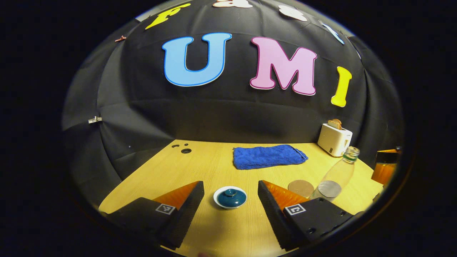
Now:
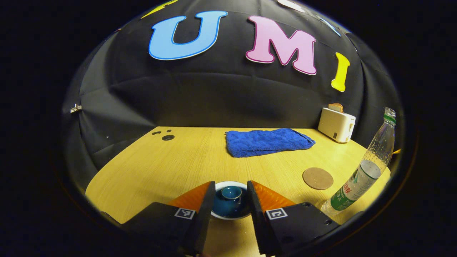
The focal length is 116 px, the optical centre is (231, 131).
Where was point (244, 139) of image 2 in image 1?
[247, 155]
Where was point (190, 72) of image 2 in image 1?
[203, 98]
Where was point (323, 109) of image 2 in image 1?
[323, 125]
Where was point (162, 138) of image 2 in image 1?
[181, 151]
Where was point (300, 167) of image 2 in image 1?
[288, 179]
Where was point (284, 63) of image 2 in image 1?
[284, 87]
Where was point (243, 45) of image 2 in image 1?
[247, 71]
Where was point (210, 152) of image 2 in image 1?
[220, 165]
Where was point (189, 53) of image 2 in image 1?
[201, 81]
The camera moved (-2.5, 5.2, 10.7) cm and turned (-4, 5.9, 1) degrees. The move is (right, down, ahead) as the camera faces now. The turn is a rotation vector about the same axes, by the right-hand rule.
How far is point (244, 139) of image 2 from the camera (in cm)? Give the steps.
In image 1: (247, 155)
Lens distortion: small
Corrected for the turn = (247, 155) rotated by (4, -5.9, -1) degrees = (235, 146)
Parallax in x = 235 - 244 = -9 px, too small to triangulate
Estimated depth: about 40.1 cm
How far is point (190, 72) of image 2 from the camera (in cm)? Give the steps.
In image 1: (203, 98)
Lens distortion: too large to triangulate
Estimated depth: about 38.7 cm
